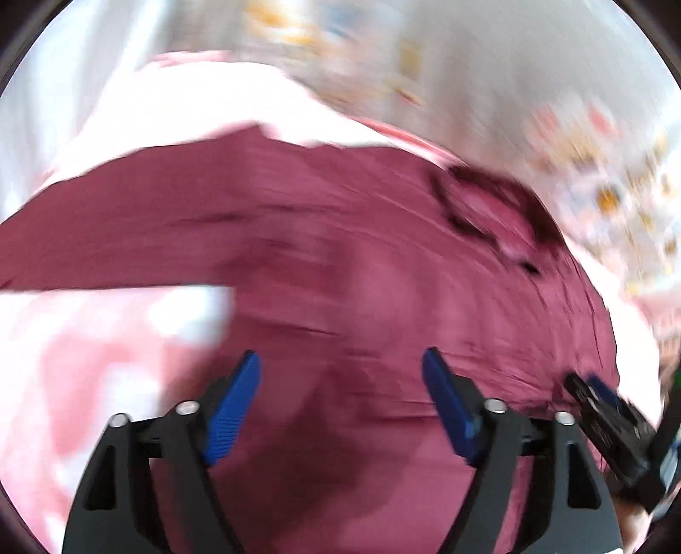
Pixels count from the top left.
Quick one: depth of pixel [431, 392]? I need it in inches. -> 3.8
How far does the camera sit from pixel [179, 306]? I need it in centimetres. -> 15.7
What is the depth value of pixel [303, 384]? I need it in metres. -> 0.143
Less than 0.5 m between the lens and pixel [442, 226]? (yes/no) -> yes
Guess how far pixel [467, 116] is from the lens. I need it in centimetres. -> 33.0
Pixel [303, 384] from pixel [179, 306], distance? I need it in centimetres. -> 10.0
